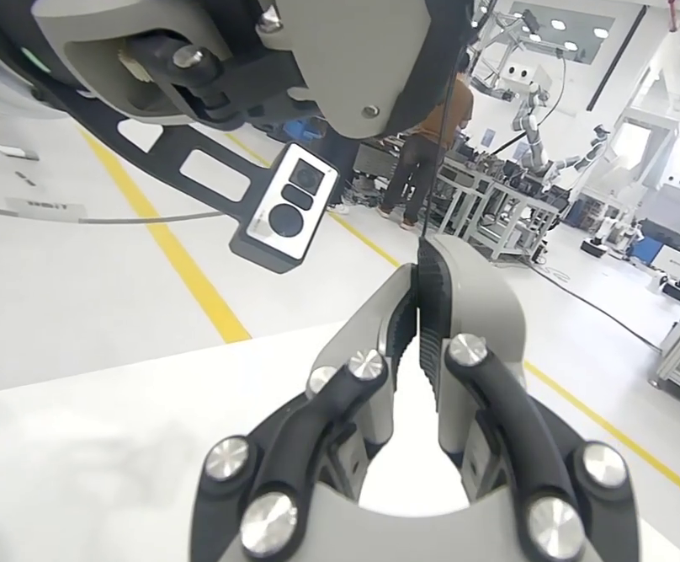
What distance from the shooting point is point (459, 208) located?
13.003ft

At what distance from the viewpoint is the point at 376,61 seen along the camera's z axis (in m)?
0.104

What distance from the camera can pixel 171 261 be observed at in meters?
1.838

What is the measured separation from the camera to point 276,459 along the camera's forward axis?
0.234 feet

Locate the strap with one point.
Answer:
(439, 139)

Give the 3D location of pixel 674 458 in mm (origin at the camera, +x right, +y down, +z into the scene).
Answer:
(1723, 922, 1674)

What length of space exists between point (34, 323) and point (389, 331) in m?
1.511

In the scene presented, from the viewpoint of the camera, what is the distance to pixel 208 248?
204.8cm

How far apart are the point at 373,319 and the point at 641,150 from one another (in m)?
7.151

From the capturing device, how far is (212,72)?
0.109 meters

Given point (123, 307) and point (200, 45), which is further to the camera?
point (123, 307)

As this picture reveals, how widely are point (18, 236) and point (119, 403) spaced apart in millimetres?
1653

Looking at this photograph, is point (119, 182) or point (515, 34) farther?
point (515, 34)

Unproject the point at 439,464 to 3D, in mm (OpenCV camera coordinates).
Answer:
(112, 198, 403)

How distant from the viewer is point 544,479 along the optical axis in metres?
0.058

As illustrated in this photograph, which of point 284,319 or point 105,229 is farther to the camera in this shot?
point 105,229

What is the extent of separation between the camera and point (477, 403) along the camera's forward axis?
0.076 meters

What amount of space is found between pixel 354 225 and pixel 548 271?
8.389ft
